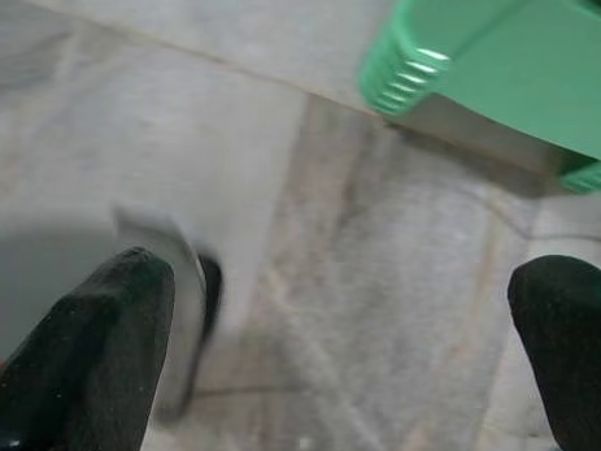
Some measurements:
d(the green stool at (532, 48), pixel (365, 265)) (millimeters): 328
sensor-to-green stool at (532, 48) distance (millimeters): 374
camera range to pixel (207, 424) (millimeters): 624
